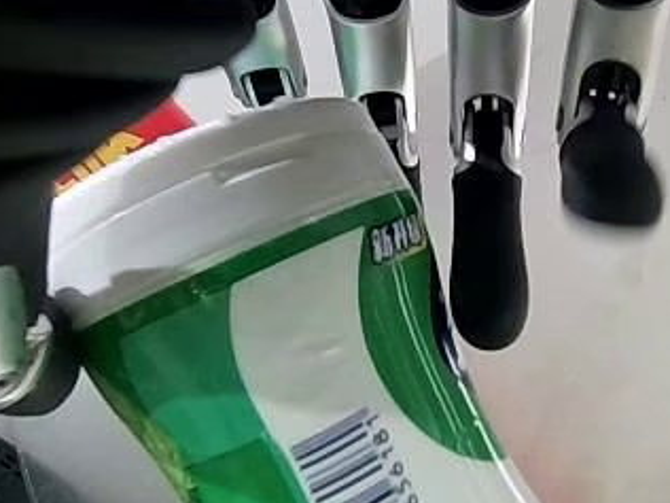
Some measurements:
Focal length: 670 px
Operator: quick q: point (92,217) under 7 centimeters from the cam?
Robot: No.
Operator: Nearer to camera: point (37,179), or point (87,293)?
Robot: Point (37,179).
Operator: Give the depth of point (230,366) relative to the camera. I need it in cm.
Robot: Looks like 11.0 centimeters.
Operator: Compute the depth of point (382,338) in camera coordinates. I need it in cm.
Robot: 11.6 centimeters.
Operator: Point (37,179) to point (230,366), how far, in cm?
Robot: Roughly 4.6 centimeters.
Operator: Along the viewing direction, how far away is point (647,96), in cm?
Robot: Roughly 11.2 centimeters.
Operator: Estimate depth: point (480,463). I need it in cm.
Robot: I'd estimate 12.5 centimeters.
